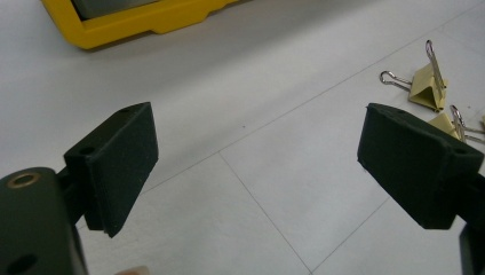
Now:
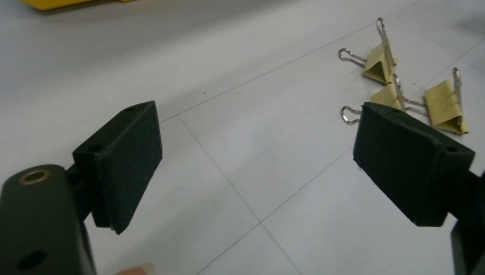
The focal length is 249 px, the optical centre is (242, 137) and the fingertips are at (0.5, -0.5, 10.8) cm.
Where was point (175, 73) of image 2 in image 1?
[213, 106]
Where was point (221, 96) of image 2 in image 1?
[261, 130]
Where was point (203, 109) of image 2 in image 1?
[242, 145]
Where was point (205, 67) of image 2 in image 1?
[243, 98]
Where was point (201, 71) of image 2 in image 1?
[240, 103]
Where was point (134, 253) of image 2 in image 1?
out of view
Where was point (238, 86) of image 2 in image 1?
[278, 118]
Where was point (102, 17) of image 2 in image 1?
[141, 51]
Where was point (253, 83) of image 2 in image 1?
[293, 114]
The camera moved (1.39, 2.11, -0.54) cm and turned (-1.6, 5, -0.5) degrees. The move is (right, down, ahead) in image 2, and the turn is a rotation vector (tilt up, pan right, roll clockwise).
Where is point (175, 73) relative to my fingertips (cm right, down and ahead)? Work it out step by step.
Same point in image 1: (213, 106)
Lens distortion: small
With the camera's turn undone = (213, 106) rotated by (1.6, -5, 0.5) degrees = (191, 98)
Disparity in y = 98 - 73 = 25 px
Pixels from centre = 98 - 137 = -39 px
Depth = (focal length * move down - pixels from centre * move ahead) / disparity = (249 * 2.11 - (-39) * (-0.54)) / 25 = (525.39 - 21.06) / 25 = 504.33 / 25 = 20.2 cm
Right of the camera = (x - centre x) * depth / focal length = (175 - 242) * 20.2 / 249 = -5.4 cm
Down from the camera = (y - centre y) * depth / focal length = (73 - 137) * 20.2 / 249 = -5.2 cm
Offset = (right, down, depth) - fingertips = (-5.4, -5.2, 20.2) - (0.5, -0.5, 10.8) = (-5.9, -4.7, 9.4) cm
Is that point where the fingertips would close? no
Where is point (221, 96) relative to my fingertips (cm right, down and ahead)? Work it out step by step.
Same point in image 1: (261, 130)
Lens distortion: small
With the camera's turn undone = (261, 130) rotated by (1.6, -5, 0.5) degrees = (239, 123)
Disparity in y = 123 - 96 = 27 px
Pixels from centre = 123 - 137 = -14 px
Depth = (focal length * move down - pixels from centre * move ahead) / disparity = (249 * 2.11 - (-14) * (-0.54)) / 27 = (525.39 - 7.56) / 27 = 517.83 / 27 = 19.2 cm
Right of the camera = (x - centre x) * depth / focal length = (221 - 242) * 19.2 / 249 = -1.6 cm
Down from the camera = (y - centre y) * depth / focal length = (96 - 137) * 19.2 / 249 = -3.2 cm
Offset = (right, down, depth) - fingertips = (-1.6, -3.2, 19.2) - (0.5, -0.5, 10.8) = (-2.1, -2.7, 8.4) cm
Is that point where the fingertips would close? no
